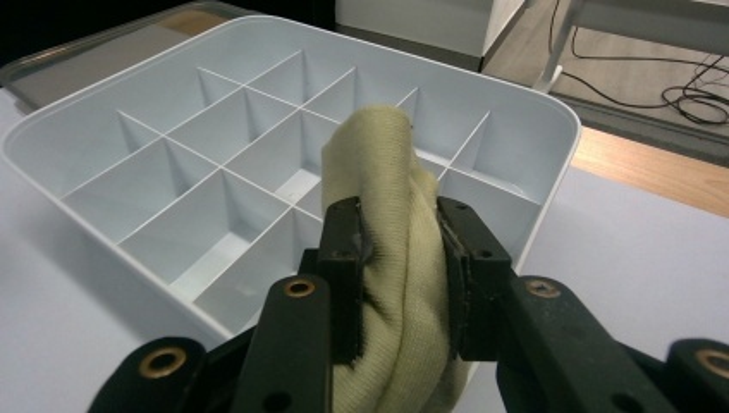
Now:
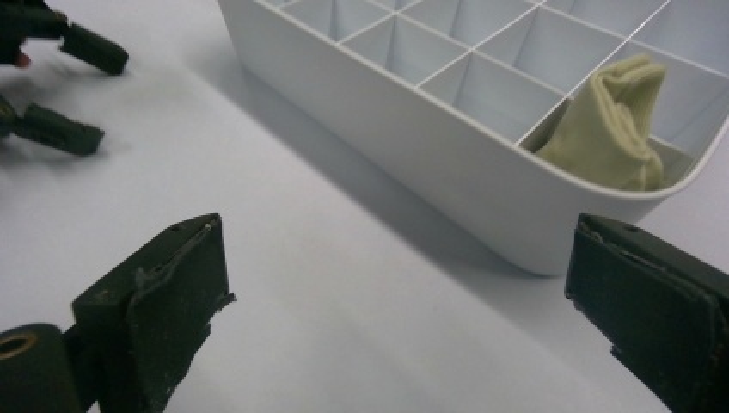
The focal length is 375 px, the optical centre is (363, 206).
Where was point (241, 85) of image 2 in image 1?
[78, 251]
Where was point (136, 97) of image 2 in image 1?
out of view
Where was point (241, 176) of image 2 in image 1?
[61, 379]
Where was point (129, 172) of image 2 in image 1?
out of view
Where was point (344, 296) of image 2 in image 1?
out of view
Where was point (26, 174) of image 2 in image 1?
out of view
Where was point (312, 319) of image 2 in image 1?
out of view
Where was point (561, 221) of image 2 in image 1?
out of view
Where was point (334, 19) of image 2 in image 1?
[173, 168]
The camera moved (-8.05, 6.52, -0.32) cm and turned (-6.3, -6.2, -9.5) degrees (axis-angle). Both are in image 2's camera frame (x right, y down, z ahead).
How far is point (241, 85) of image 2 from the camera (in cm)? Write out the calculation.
Same point in image 1: (78, 251)
Lens distortion: small
Corrected for the turn = (78, 251) rotated by (6.3, 6.2, 9.5) degrees = (137, 167)
Shift in x = 137 - 241 = -104 px
Pixels from centre = 137 - 363 = -226 px
Depth = (focal length * move right - pixels from centre * move ahead) / shift = (375 * (-8.05) - (-226) * (-0.32)) / (-104) = (-3018.75 - 72.32) / (-104) = -3091.07 / (-104) = 29.7 cm
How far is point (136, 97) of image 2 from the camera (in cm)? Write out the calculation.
Same point in image 1: out of view, so can't triangulate
Depth by eye: about 28.3 cm
